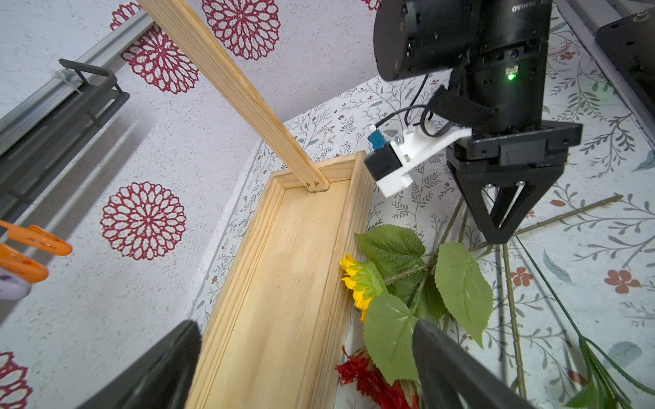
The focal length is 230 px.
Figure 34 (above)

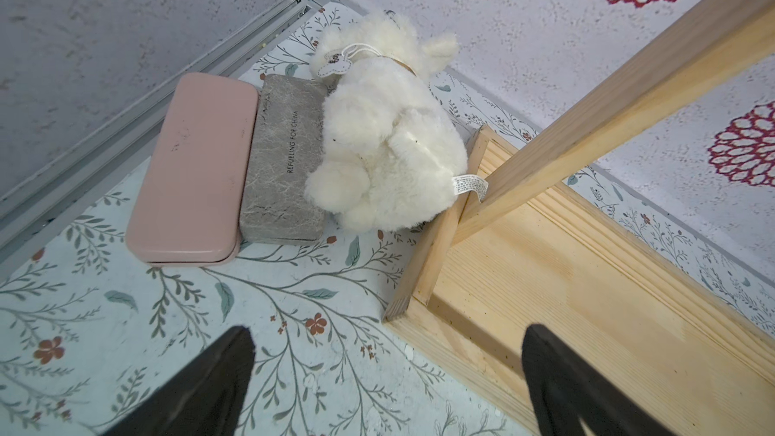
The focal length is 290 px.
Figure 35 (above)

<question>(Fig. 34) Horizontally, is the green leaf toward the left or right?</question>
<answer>Right</answer>
